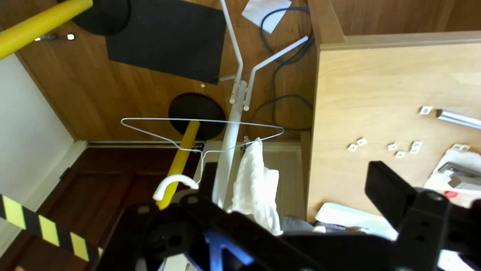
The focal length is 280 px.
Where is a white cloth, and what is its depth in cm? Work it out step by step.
Location: (257, 178)
Opposite edges: (233, 188), (277, 185)
Apparent size = sqrt((277 - 233)^2 + (188 - 185)^2) = 44 px
Actual size ≈ 10.3 cm
Distance from the camera = focal length * actual size / apparent size = 280 * 10.3 / 44 = 65.5 cm
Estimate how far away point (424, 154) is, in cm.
71.8
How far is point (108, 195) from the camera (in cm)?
160.4
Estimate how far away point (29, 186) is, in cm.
159.6
